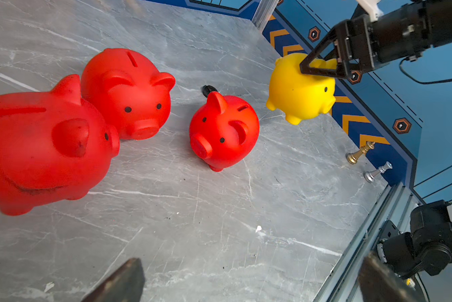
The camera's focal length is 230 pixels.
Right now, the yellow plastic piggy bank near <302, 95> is 30.4 centimetres from the gripper tips.
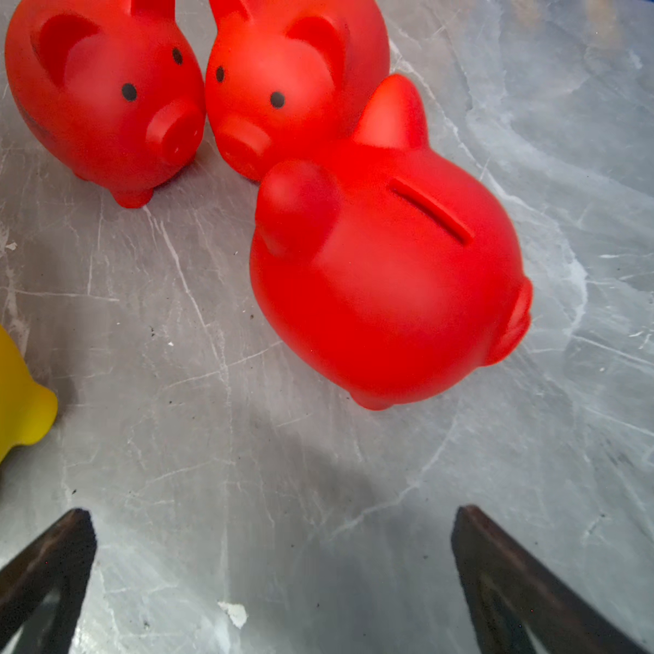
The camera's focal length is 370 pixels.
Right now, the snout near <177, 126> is 19.8 centimetres from the gripper tips.
